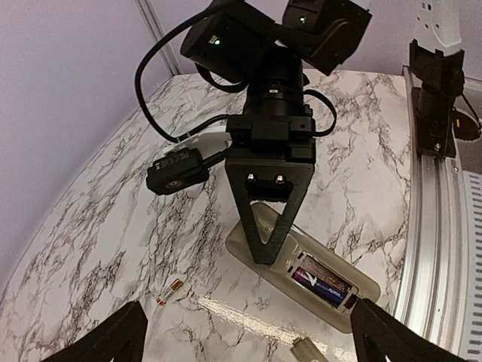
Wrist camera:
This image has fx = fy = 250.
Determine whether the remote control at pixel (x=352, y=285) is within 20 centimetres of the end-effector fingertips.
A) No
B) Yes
B

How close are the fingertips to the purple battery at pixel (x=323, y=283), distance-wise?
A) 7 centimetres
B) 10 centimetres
B

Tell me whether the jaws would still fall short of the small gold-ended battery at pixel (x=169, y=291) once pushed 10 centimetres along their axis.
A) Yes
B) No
A

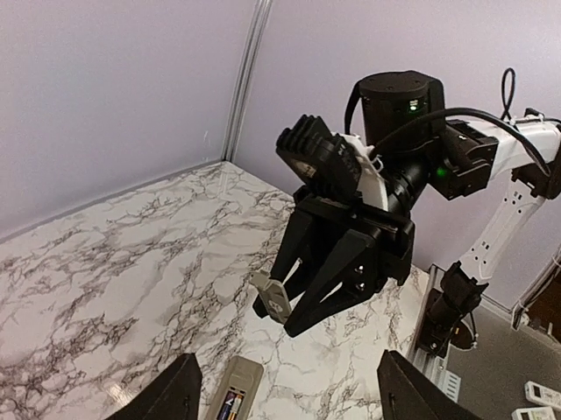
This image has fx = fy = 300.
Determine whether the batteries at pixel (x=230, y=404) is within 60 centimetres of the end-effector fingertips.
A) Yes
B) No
A

